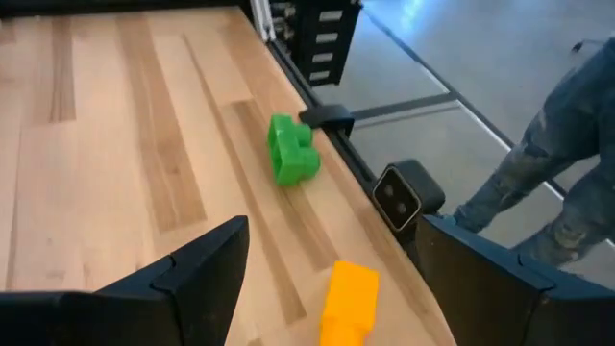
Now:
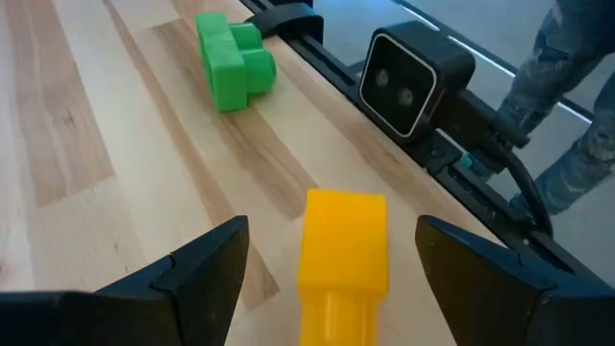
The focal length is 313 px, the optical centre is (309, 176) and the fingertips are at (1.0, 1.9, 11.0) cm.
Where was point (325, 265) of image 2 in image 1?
[341, 309]
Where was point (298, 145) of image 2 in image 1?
[327, 221]
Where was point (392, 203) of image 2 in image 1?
[382, 273]
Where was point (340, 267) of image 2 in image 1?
[349, 311]
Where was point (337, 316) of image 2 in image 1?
[343, 338]
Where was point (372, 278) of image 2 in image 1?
[365, 320]
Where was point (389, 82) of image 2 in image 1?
[393, 194]
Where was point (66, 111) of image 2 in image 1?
[174, 164]
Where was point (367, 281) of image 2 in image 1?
[362, 321]
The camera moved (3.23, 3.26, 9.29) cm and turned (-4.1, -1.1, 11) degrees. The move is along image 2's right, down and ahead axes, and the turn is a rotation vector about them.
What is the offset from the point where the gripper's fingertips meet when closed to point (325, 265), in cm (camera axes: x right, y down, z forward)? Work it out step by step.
In image 1: (341, 309)
Lens distortion: small
Corrected for the turn = (341, 309) rotated by (4.1, 1.1, -11) degrees = (368, 275)
Disparity in x = 368 - 325 = 43 px
Pixels from centre = 368 - 309 = 59 px
Depth = (focal length * move right - pixels from centre * move ahead) / disparity = (313 * 3.23 - 59 * 9.29) / 43 = (1010.99 - 548.11) / 43 = 462.88 / 43 = 10.8 cm
Right of the camera = (x - centre x) * depth / focal length = (325 - 309) * 10.8 / 313 = 0.6 cm
Down from the camera = (y - centre y) * depth / focal length = (265 - 176) * 10.8 / 313 = 3.1 cm
From the fingertips = (right, down, depth) - fingertips = (0.6, 3.1, 10.8) - (1.0, 1.9, 11.0) = (-0.4, 1.2, -0.2) cm
Between the fingers? maybe
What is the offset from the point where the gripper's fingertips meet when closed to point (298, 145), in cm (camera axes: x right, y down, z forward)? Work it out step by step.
In image 1: (327, 221)
Lens distortion: small
Corrected for the turn = (327, 221) rotated by (4.1, 1.1, -11) degrees = (339, 194)
Disparity in y = 194 - 145 = 49 px
Pixels from centre = 194 - 176 = 18 px
Depth = (focal length * move down - pixels from centre * move ahead) / disparity = (313 * 3.26 - 18 * 9.29) / 49 = (1020.38 - 167.22) / 49 = 853.16 / 49 = 17.4 cm
Right of the camera = (x - centre x) * depth / focal length = (298 - 309) * 17.4 / 313 = -0.6 cm
Down from the camera = (y - centre y) * depth / focal length = (145 - 176) * 17.4 / 313 = -1.7 cm
From the fingertips = (right, down, depth) - fingertips = (-0.6, -1.7, 17.4) - (1.0, 1.9, 11.0) = (-1.6, -3.6, 6.4) cm
Between the fingers? no
